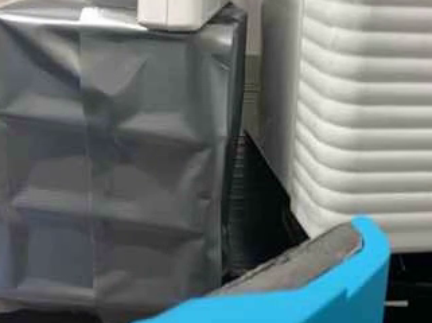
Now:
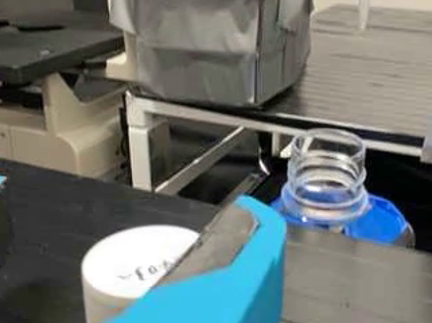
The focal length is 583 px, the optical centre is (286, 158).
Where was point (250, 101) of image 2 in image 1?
out of view
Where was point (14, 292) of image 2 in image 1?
out of view
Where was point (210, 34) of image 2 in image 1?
out of view
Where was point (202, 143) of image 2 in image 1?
out of view
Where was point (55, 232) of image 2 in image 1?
out of view
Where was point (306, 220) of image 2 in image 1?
out of view
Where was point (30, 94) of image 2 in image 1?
out of view
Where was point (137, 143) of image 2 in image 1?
out of view
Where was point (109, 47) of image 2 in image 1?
out of view
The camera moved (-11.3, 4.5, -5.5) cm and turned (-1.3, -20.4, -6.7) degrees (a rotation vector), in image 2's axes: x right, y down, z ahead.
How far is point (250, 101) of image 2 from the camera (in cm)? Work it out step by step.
Same point in image 1: out of view, so can't triangulate
Depth ≈ 37.1 cm
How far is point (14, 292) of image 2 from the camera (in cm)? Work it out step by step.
Same point in image 1: out of view, so can't triangulate
Depth ≈ 20.0 cm
